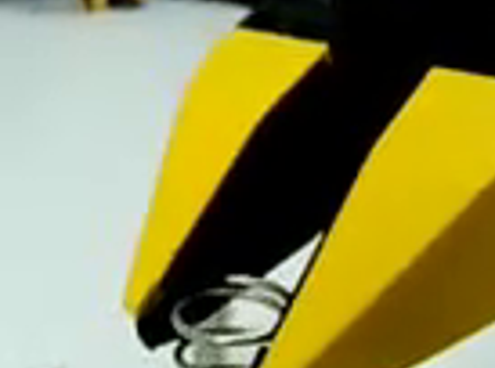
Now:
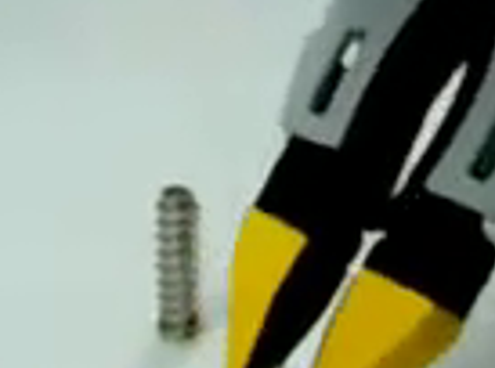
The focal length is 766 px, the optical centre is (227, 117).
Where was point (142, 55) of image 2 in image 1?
[43, 172]
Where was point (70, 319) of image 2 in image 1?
out of view
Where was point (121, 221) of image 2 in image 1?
out of view
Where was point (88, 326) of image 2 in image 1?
out of view
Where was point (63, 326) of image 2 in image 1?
out of view
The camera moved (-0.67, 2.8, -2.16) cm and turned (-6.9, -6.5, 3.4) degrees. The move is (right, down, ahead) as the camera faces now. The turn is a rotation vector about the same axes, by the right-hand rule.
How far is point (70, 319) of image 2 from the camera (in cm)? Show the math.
Match in image 1: out of view, so can't triangulate
Depth by eye ≈ 28.7 cm
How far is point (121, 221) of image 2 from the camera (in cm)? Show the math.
Match in image 1: out of view, so can't triangulate
Depth by eye ≈ 36.0 cm
